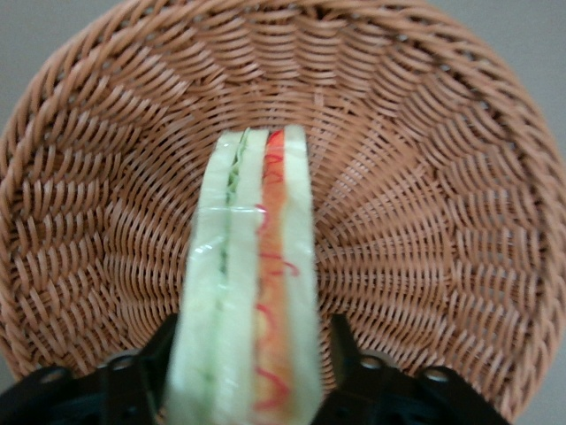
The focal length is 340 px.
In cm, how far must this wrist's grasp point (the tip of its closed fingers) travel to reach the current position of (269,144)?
9.0

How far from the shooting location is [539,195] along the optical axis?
6.17 inches

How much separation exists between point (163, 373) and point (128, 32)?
0.140 meters

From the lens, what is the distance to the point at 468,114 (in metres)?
0.161

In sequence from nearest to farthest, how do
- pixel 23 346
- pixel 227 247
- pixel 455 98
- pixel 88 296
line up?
pixel 227 247, pixel 455 98, pixel 23 346, pixel 88 296

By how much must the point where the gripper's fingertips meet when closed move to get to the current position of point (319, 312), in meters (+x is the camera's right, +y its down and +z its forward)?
(0.034, 0.008, 0.053)

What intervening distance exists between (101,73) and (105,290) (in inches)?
5.26

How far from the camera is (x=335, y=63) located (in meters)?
0.174

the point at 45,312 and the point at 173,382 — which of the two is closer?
the point at 173,382

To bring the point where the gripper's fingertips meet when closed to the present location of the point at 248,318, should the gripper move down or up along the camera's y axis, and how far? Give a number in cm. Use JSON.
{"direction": "up", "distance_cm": 1.8}

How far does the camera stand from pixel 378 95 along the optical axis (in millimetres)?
183

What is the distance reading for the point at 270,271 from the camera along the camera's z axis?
129 millimetres

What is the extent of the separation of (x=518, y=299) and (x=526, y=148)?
3.17 inches

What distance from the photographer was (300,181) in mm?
159

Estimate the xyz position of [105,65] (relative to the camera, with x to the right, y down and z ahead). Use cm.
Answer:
(-8.2, -6.9, 15.5)

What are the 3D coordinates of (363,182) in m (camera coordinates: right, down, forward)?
(0.046, -0.020, 0.200)

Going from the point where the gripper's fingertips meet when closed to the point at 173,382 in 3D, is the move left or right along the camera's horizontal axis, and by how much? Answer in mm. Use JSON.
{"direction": "left", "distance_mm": 23}

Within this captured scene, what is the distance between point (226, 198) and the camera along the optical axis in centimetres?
14.9

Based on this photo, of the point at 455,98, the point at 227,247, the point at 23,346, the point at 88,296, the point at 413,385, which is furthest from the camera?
the point at 88,296

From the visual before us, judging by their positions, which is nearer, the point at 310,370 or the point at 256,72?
the point at 310,370

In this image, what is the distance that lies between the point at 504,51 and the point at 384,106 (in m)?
0.078

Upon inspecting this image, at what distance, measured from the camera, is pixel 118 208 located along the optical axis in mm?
208

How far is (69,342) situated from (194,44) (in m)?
0.182

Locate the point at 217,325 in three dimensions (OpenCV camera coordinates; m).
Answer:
(-0.023, 0.036, 0.115)

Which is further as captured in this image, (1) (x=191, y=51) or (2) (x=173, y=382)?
(1) (x=191, y=51)

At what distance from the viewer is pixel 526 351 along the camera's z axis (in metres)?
0.174

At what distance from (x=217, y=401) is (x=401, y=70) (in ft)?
0.520
